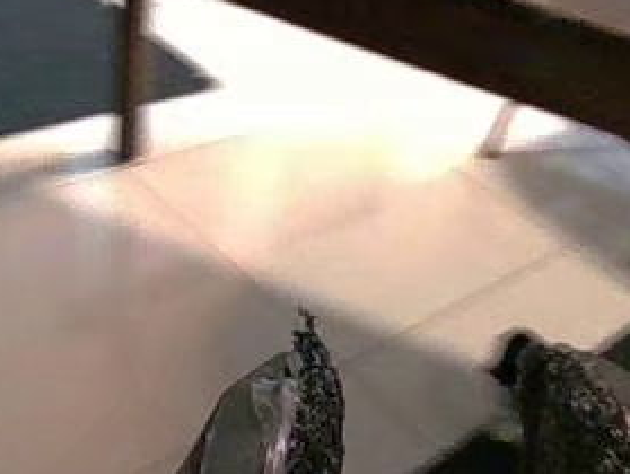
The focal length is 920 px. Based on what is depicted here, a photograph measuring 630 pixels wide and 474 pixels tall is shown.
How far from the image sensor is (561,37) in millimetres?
534

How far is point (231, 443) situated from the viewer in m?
0.084

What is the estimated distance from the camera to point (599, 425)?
8.3 centimetres

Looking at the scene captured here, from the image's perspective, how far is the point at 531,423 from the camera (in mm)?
99
